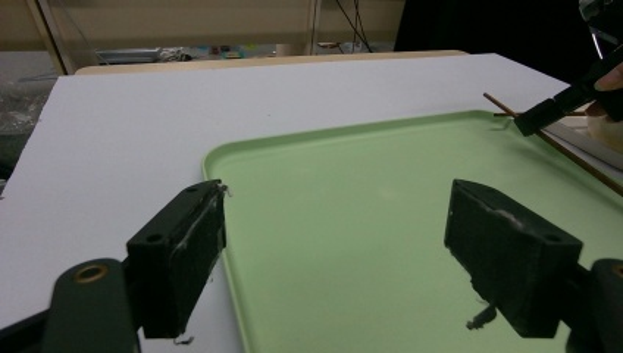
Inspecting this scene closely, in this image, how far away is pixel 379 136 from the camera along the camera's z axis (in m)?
0.359

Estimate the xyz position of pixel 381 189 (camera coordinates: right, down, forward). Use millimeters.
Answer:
(63, 11, 287)

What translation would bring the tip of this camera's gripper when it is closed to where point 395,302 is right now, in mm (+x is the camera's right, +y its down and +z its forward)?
(44, 72, 87)

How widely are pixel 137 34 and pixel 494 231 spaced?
1.697m

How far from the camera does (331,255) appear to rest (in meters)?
0.224

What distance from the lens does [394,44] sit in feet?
5.709

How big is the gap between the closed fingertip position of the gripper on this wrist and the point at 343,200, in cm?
15.8

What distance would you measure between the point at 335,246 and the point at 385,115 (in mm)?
230

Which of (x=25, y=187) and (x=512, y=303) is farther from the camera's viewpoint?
(x=25, y=187)

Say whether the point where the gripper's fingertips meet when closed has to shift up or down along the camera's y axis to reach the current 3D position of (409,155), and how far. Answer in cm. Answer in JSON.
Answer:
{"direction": "up", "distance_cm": 3.0}

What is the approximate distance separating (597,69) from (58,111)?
1.771 feet

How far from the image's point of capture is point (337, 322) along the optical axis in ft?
0.611

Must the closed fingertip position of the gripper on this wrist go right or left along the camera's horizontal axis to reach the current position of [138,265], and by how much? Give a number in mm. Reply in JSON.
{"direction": "left", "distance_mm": 45}

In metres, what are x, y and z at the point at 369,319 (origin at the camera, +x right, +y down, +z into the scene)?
(0.034, 0.085, 0.190)

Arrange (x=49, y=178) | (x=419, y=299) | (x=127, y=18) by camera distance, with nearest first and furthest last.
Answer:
(x=419, y=299), (x=49, y=178), (x=127, y=18)

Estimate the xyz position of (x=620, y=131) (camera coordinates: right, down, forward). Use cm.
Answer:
(34.4, -5.0, 35.3)

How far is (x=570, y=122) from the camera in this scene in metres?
0.425

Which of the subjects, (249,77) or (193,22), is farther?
(193,22)

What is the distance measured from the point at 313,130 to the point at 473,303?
0.695 feet

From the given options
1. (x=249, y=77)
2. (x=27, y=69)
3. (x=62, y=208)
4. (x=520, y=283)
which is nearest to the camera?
(x=520, y=283)

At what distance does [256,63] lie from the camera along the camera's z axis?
21.96 inches

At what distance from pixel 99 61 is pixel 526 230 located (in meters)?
1.804

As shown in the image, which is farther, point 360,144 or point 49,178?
point 360,144

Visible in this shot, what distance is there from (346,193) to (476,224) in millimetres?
194

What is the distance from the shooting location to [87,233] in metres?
0.222

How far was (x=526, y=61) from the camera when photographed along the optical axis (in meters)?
1.178

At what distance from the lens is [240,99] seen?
0.409 meters
